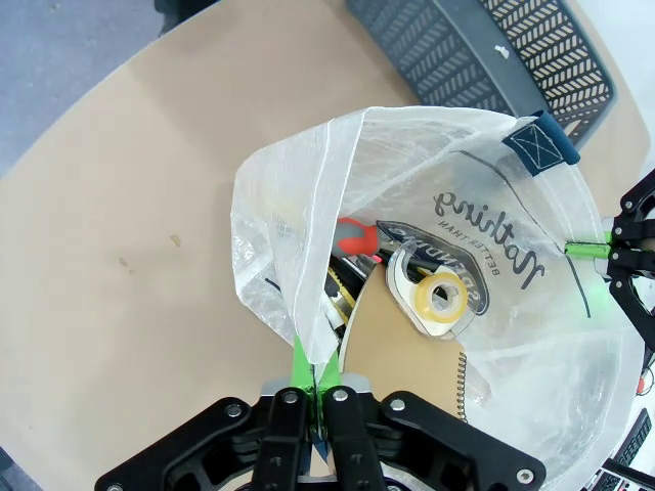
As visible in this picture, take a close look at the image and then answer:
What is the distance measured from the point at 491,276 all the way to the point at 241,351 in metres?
0.253

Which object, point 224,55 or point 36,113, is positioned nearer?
point 224,55

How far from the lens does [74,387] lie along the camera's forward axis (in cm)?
31.7

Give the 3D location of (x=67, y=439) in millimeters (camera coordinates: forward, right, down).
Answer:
(313, -300, 218)

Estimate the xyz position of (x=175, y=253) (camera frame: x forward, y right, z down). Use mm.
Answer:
(343, -148, 2)

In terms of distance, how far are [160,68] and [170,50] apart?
23 mm

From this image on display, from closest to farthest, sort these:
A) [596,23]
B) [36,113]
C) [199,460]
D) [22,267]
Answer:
1. [199,460]
2. [22,267]
3. [596,23]
4. [36,113]

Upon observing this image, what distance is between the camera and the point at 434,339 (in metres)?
0.341

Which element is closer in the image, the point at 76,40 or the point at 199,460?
the point at 199,460

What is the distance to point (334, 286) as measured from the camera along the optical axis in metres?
0.320

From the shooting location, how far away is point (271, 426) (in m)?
0.090

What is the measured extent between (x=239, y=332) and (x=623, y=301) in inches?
13.03

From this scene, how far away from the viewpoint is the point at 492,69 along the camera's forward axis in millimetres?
427

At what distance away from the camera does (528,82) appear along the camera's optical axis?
440 mm

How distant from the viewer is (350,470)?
0.073 meters

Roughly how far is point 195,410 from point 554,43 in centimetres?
62.8

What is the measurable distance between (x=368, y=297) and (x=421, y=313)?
0.052m

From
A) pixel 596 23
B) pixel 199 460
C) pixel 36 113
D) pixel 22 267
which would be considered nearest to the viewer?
pixel 199 460

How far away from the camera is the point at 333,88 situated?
14.80 inches

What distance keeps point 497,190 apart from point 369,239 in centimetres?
12.0

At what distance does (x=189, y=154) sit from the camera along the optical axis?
34.3 cm

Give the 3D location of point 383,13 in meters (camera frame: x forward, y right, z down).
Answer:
(0.318, 0.057, -0.239)
